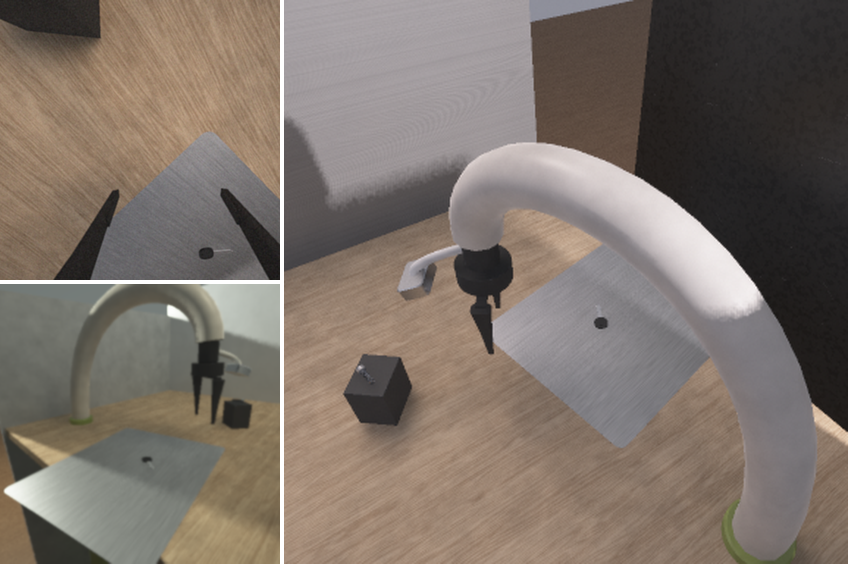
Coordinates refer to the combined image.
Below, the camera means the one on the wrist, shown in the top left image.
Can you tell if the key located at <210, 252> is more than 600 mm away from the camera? no
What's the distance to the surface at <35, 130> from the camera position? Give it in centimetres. 20.5 cm
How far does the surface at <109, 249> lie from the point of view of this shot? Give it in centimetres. 26.7 cm
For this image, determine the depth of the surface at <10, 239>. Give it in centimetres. 27.3 cm
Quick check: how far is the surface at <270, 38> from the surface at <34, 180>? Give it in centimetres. 33.4 cm
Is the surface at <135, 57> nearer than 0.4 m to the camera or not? yes
